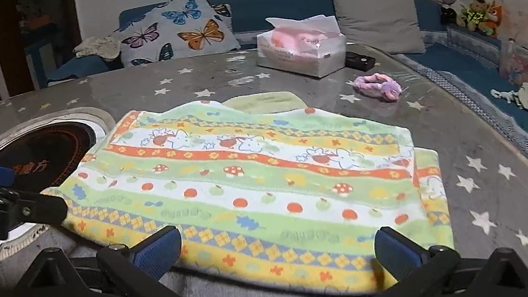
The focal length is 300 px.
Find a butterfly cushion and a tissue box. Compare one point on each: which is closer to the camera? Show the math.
Butterfly cushion: pixel (184, 27), depth ≈ 141.0 cm
Tissue box: pixel (310, 47), depth ≈ 41.0 cm
Depths: 41.0 < 141.0
Closer: tissue box
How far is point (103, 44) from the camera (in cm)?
135.6
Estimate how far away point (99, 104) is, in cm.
39.4
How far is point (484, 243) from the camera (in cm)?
17.1
